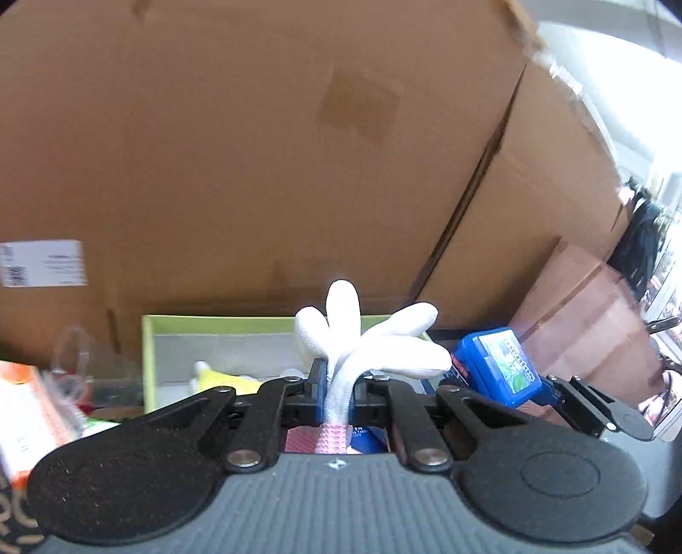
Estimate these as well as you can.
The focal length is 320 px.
which farther the surface at 474,228 vs the glove located at 367,345	The surface at 474,228.
the green bin located at 149,353-the surface at 413,179 closer to camera	The green bin located at 149,353.
distance from camera to the surface at 428,288	0.386 meters.
